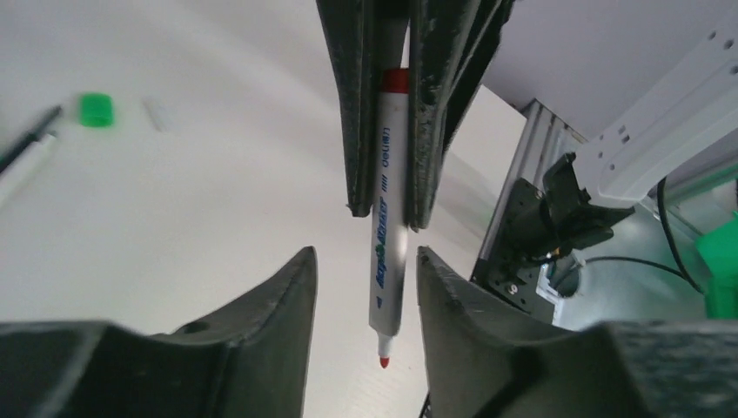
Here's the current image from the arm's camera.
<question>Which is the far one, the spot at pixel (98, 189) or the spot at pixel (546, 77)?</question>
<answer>It would be the spot at pixel (546, 77).</answer>
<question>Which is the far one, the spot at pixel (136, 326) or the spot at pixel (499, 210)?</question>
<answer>It would be the spot at pixel (499, 210).</answer>
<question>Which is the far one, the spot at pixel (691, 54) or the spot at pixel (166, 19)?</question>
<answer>It would be the spot at pixel (166, 19).</answer>
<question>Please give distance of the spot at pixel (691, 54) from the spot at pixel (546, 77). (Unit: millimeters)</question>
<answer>roughly 396 mm</answer>
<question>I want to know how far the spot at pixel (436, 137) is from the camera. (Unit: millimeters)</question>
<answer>Depth: 105 mm.</answer>
